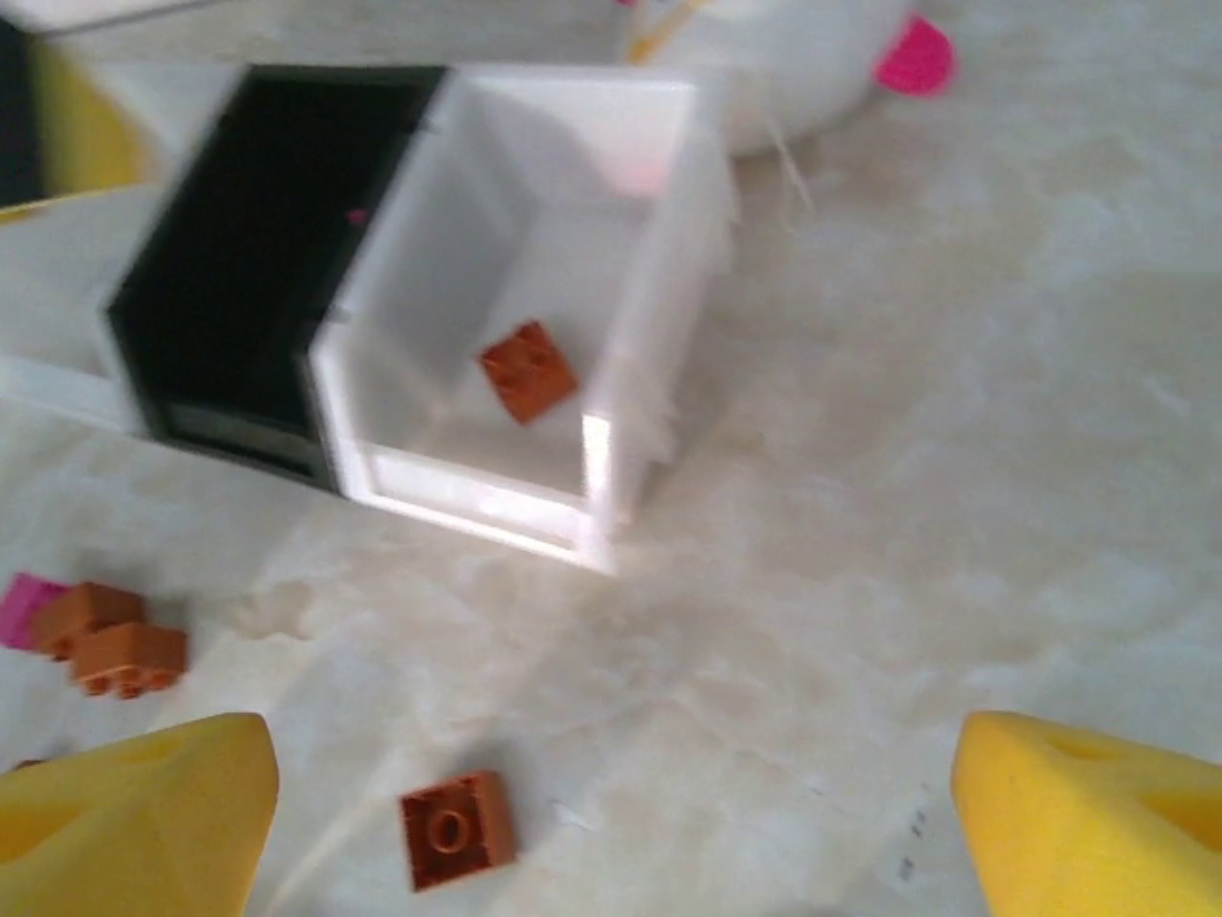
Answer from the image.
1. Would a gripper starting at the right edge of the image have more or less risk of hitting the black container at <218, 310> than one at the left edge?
Less
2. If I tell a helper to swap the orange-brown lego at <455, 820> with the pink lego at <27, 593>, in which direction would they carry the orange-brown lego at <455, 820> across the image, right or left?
Left
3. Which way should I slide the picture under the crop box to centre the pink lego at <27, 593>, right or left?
Right
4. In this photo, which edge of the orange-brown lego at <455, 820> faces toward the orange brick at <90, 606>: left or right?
Left
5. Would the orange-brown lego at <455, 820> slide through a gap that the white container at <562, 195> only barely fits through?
Yes
